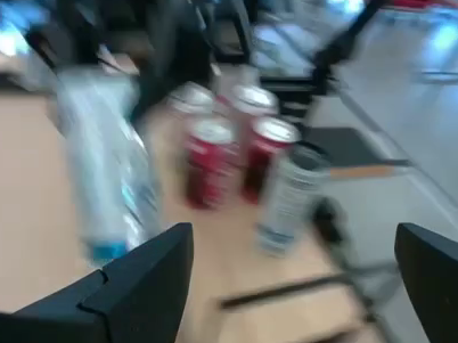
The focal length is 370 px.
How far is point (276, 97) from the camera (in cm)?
94.3
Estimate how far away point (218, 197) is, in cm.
52.3
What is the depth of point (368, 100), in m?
3.02
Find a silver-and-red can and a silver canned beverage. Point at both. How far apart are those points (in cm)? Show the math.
Silver-and-red can: pixel (276, 133), depth ≈ 49.9 cm
Silver canned beverage: pixel (299, 176), depth ≈ 39.9 cm
Gap in the image plane ≈ 6.0 cm
Depth gap = 49.9 − 39.9 = 10.0 cm
Straight-line distance = √(gap in the image plane² + depth gap²) = √(6.0² + 10.0²) = 11.7 cm
